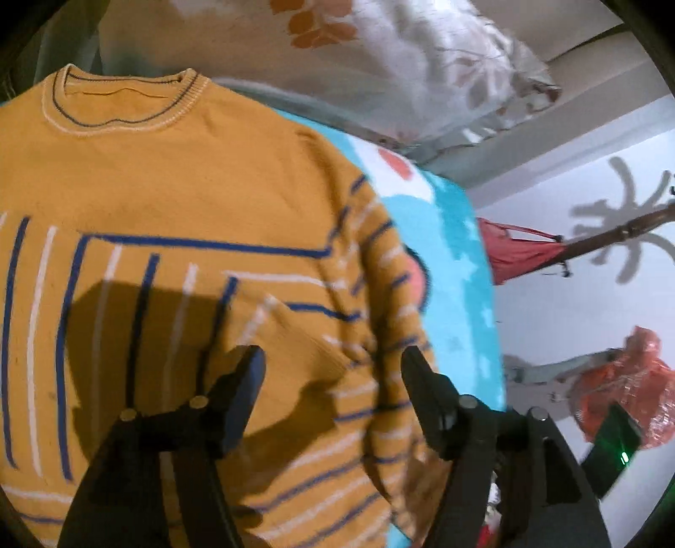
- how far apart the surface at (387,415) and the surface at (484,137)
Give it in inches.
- 14.8 inches
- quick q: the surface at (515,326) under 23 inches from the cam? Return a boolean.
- false
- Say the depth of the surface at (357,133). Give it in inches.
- 10.4 inches
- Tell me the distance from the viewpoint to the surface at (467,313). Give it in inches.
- 12.7 inches
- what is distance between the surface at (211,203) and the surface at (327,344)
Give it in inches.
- 4.6 inches
